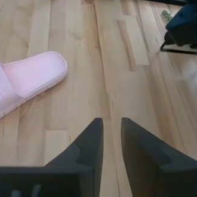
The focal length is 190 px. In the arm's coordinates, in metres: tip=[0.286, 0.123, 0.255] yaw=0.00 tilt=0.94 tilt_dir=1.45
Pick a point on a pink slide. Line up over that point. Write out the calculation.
Pink slide: pixel (2, 89)
Spot straight below the gripper: (75, 184)
Gap right in the image ≈ -0.143 m
Gap up in the image ≈ 0.138 m
Image right, in the arm's axes = (cos(yaw), sin(yaw)) = (cos(0.00), sin(0.00)) = (1.000, 0.000)
Image up, in the arm's axes = (-sin(yaw), cos(yaw)) = (0.000, 1.000)
Move = gap right × image right + gap up × image up = -0.143 × (1.000, 0.000) + 0.138 × (0.000, 1.000) = (-0.143, 0.138) m
New position = tip + move = (0.286, 0.123) + (-0.143, 0.138) = (0.143, 0.261) m
Length of the move = √((-0.143)² + 0.138²) = 0.199 m
Lined up before the move (within 0.02 m)? 0.199 ≥ 0.02, so no
